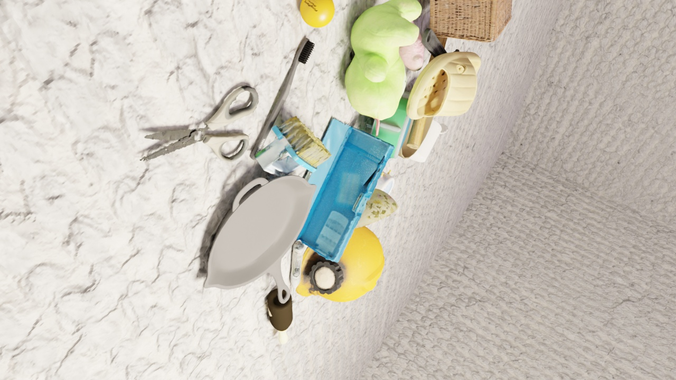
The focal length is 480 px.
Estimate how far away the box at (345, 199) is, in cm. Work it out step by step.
Opposite edges: (363, 131), (307, 245)
True span across the view ≈ 21.6 cm
Span in pixels = √((363 − 307)² + (245 − 131)²) = 127 px
Depth = focal length × true span ÷ span in pixels = 480 × 21.6 ÷ 127 = 81.6 cm
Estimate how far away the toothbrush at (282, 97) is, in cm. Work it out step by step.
Opposite edges: (308, 39), (252, 159)
True span across the view ≈ 16.7 cm
Span in pixels = √((308 − 252)² + (159 − 39)²) = 132 px
Depth = focal length × true span ÷ span in pixels = 480 × 16.7 ÷ 132 = 60.7 cm
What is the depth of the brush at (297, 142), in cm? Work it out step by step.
Opposite edges: (272, 127), (315, 169)
True span across the view ≈ 8.4 cm
Span in pixels = √((315 − 272)² + (169 − 127)²) = 60 px
Depth = focal length × true span ÷ span in pixels = 480 × 8.4 ÷ 60 = 67.2 cm
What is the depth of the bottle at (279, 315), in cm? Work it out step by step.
Opposite edges: (277, 289), (280, 343)
True span across the view ≈ 10.8 cm
Span in pixels = √((280 − 277)² + (343 − 289)²) = 54 px
Depth = focal length × true span ÷ span in pixels = 480 × 10.8 ÷ 54 = 96.0 cm
